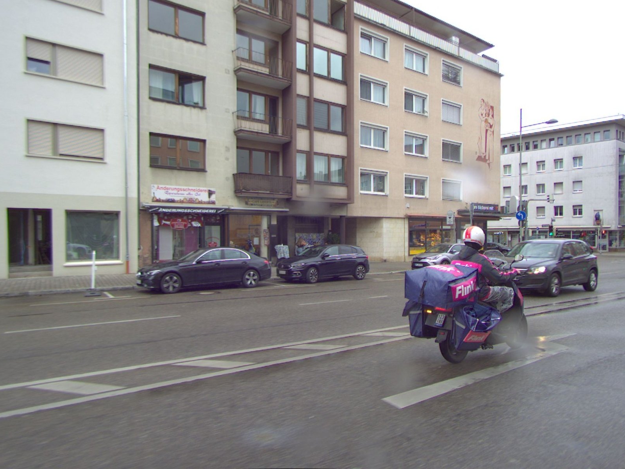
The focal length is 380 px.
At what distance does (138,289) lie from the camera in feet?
40.5

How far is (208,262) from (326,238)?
12.4m

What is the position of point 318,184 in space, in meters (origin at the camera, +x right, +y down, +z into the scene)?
(0.29, -2.70, 21.84)

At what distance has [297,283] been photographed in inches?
557

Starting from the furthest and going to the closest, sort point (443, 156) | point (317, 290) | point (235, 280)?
1. point (443, 156)
2. point (235, 280)
3. point (317, 290)

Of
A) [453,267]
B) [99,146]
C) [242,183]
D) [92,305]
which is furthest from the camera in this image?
[242,183]

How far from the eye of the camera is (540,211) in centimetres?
5341

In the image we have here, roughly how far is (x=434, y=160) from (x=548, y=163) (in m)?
32.8

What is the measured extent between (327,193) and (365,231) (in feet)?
15.4

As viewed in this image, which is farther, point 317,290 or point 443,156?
point 443,156

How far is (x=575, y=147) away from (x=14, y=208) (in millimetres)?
58122

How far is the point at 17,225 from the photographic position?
15.0 m

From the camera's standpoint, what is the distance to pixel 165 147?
2155 cm

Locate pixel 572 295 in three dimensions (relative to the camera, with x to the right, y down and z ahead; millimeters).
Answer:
(6986, 1590, 10732)

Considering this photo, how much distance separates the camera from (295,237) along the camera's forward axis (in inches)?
923

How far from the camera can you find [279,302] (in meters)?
9.36

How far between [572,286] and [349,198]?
40.3 ft

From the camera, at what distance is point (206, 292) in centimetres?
1171

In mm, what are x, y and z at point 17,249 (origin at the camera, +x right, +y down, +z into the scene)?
(-12541, 624, 15737)

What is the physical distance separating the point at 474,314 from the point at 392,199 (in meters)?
21.5

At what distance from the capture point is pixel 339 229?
922 inches

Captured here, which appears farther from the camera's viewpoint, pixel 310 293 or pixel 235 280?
pixel 235 280

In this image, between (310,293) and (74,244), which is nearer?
(310,293)
